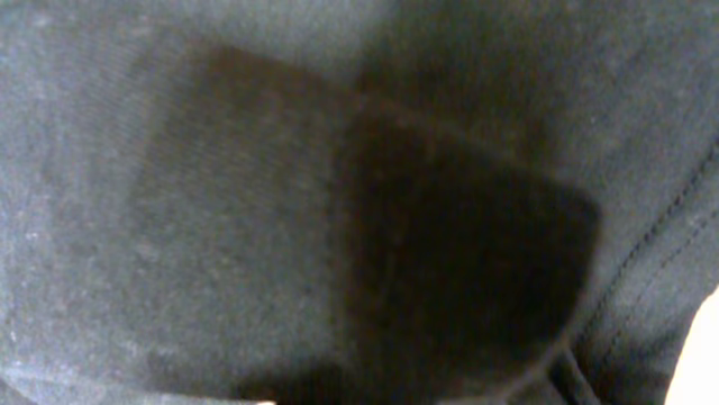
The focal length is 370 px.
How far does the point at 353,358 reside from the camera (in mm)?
94

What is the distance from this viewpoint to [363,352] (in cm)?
9.4

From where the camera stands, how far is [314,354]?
0.313ft
